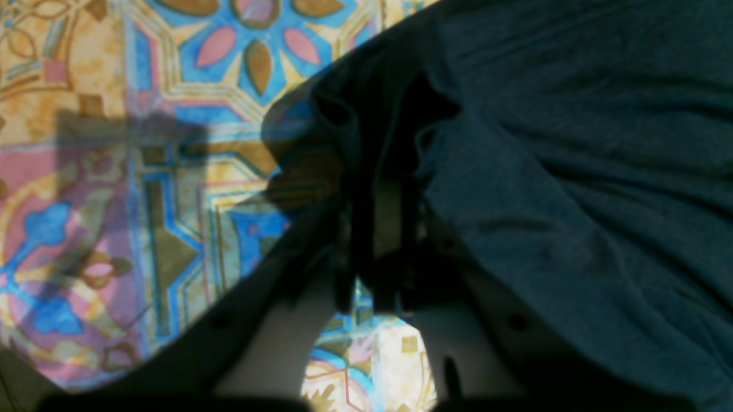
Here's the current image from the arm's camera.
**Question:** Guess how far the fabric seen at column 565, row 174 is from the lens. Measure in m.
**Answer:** Approx. 0.144 metres

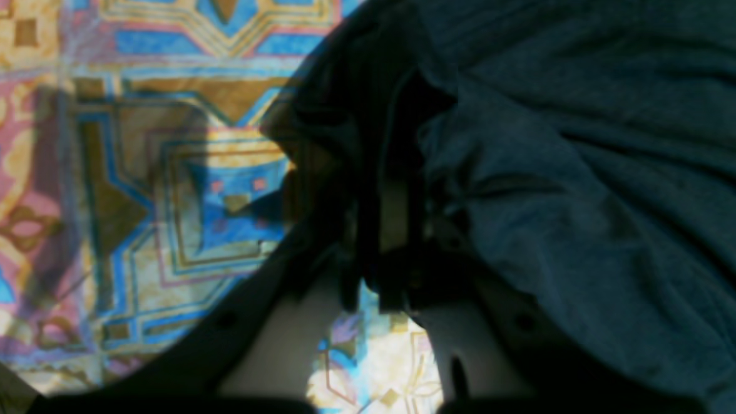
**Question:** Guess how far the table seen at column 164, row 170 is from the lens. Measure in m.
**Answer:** Approx. 0.110 metres

